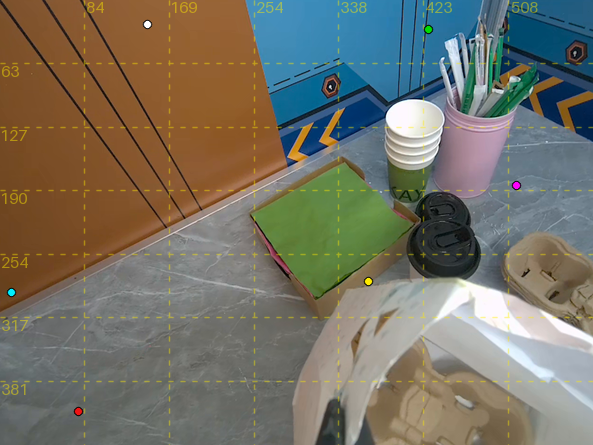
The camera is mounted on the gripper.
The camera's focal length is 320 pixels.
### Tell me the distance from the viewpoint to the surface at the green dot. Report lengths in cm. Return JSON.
{"value_cm": 69.6}

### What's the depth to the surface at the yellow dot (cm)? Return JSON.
{"value_cm": 47.8}

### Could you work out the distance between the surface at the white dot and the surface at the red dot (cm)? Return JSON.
{"value_cm": 49.5}

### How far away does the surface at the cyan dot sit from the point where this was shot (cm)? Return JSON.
{"value_cm": 61.6}

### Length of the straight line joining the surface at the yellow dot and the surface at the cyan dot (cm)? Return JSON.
{"value_cm": 60.0}

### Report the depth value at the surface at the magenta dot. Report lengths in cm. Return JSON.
{"value_cm": 55.1}

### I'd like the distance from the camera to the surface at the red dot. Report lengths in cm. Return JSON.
{"value_cm": 46.2}

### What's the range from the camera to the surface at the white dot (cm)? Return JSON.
{"value_cm": 48.3}

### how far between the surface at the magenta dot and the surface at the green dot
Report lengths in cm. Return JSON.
{"value_cm": 39.0}

